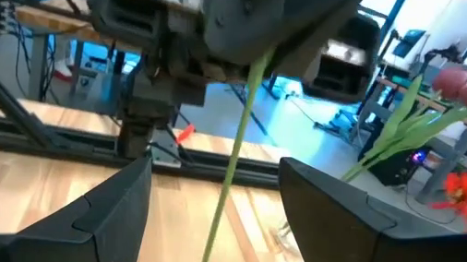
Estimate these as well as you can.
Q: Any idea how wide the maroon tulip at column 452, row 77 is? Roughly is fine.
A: 3 cm
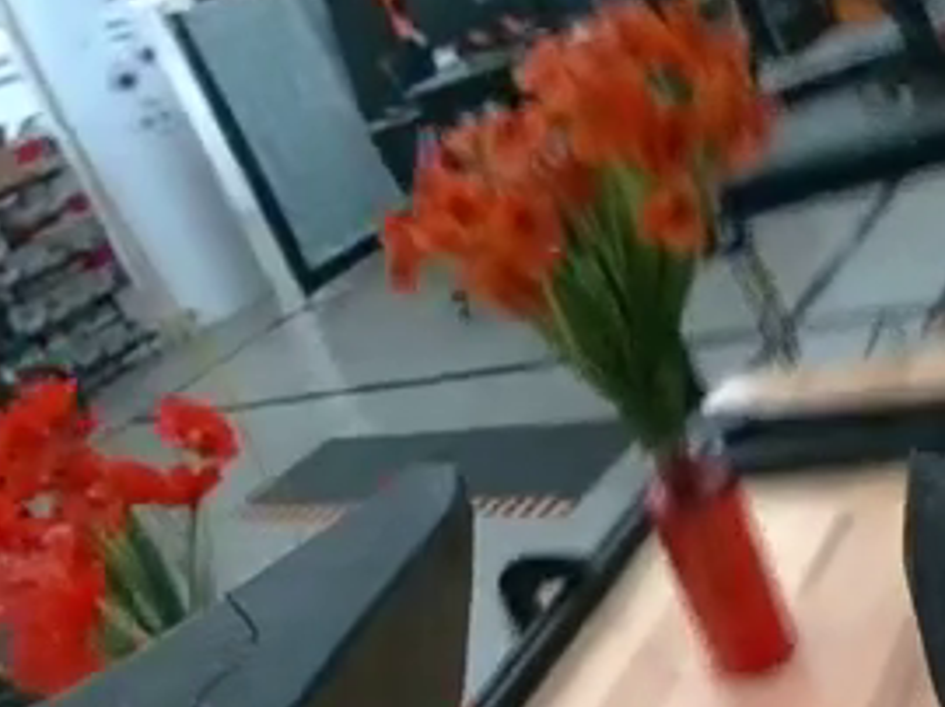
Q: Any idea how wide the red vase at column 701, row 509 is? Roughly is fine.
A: 5 cm
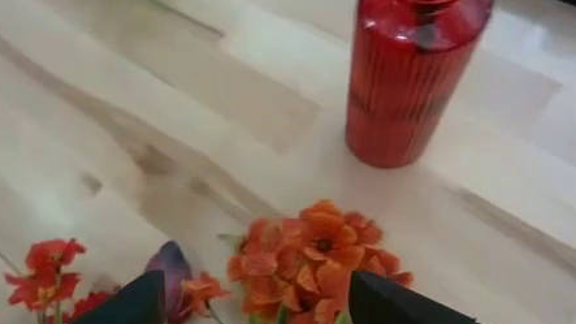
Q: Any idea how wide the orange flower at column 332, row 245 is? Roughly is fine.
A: 2 cm
